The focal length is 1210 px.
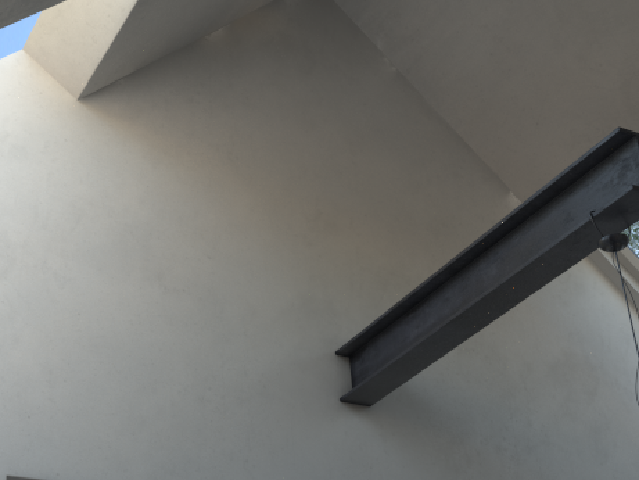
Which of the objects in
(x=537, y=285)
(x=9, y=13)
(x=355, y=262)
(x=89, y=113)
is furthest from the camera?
(x=355, y=262)

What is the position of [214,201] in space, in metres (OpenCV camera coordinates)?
(-0.41, -0.14, 4.67)

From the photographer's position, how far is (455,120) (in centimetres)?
558

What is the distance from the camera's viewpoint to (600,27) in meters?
4.97

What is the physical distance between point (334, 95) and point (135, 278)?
146 centimetres

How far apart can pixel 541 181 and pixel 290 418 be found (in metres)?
1.82

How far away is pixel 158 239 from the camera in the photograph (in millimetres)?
4445

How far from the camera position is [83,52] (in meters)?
4.40

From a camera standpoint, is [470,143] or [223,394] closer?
[223,394]

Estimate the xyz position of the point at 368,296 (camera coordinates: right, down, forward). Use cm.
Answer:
(19, 23, 484)

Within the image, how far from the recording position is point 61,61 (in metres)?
4.49

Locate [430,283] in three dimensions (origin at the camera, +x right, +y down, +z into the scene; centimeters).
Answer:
(37, 15, 417)

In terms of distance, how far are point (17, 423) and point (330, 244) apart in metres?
1.58

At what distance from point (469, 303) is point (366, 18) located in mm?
1975

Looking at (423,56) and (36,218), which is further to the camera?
(423,56)

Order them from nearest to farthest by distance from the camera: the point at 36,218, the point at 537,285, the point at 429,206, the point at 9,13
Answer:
1. the point at 9,13
2. the point at 537,285
3. the point at 36,218
4. the point at 429,206

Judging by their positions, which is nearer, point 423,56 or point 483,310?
point 483,310

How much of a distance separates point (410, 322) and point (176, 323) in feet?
2.74

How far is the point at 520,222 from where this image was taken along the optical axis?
3867 millimetres

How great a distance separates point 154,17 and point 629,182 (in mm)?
1848

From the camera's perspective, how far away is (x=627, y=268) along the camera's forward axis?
5.65 m

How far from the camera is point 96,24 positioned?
4290 millimetres

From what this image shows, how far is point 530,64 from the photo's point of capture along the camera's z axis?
17.2 feet
